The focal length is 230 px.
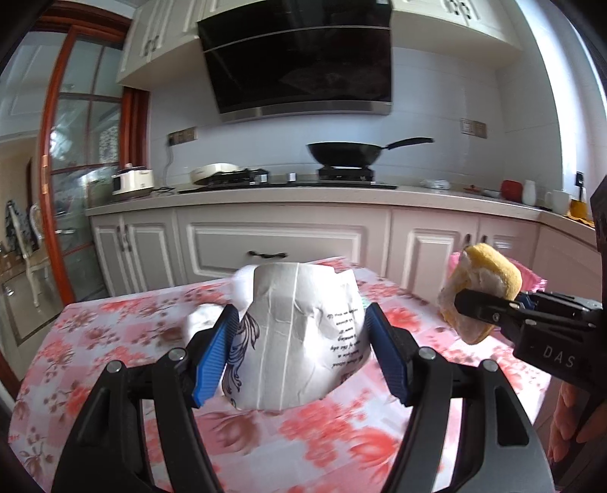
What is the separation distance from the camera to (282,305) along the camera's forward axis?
0.090 metres

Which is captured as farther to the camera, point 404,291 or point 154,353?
point 404,291

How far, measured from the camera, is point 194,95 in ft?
3.797

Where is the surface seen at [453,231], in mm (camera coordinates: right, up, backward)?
(451, 53, -595)

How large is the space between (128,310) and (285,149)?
1.063m

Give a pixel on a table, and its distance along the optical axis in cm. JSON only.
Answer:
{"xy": [114, 341], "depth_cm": 28.7}

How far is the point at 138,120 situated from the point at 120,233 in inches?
40.09

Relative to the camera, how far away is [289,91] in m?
0.942

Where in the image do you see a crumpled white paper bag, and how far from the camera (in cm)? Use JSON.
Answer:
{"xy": [299, 341], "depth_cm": 8.6}

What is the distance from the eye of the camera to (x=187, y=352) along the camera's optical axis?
74 mm

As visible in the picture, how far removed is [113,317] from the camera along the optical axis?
0.352 meters

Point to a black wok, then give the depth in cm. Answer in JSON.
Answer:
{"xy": [343, 153], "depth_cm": 78.0}

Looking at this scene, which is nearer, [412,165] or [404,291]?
[404,291]

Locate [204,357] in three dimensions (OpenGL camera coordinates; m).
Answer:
(-0.036, -0.040, -0.074)

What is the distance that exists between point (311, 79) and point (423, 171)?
72.4 centimetres

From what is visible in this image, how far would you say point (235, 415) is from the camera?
20.4 cm

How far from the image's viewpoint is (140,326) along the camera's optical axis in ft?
1.121

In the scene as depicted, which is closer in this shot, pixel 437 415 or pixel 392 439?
pixel 437 415

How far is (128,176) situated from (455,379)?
1528 mm

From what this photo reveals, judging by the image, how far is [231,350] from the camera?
94 millimetres
